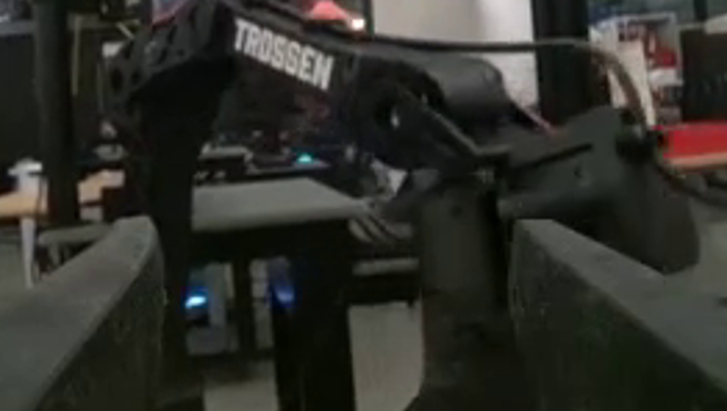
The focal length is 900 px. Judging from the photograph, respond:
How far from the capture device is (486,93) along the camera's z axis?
0.462m

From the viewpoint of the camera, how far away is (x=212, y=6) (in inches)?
22.10

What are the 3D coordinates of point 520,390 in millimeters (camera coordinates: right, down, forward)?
(65, 77, 399)

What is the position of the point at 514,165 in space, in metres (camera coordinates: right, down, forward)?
(0.069, -0.020, 0.425)

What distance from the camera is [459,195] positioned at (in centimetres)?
44.0

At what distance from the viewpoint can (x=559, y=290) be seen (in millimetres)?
96

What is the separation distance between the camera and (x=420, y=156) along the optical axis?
1.453 ft

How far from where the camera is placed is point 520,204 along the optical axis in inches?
16.33

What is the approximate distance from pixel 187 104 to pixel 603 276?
558 millimetres

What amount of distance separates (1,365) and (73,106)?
1276 mm

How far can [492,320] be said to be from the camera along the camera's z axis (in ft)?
1.396

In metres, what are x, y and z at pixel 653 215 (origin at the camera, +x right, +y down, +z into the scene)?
(0.120, 0.003, 0.393)

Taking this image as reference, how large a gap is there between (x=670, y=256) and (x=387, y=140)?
0.141 m

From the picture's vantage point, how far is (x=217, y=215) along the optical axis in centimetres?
131.3

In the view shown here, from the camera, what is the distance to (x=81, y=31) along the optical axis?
4.306 ft
